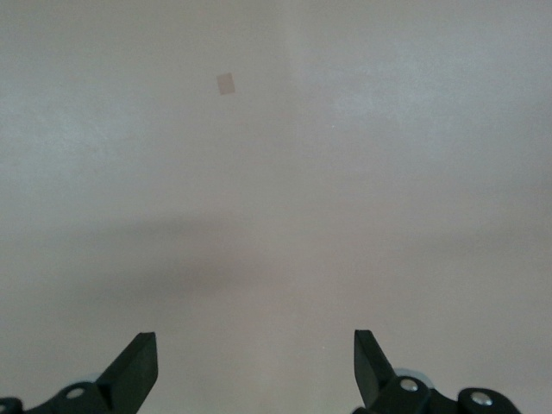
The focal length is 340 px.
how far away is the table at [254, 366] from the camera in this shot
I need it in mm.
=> approximately 601 mm
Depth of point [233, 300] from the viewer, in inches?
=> approximately 22.7 in
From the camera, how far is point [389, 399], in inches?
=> approximately 3.9 in
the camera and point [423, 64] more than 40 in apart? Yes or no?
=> no
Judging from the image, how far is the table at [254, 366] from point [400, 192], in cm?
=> approximately 39.8 cm
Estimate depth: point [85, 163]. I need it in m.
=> approximately 0.534 m
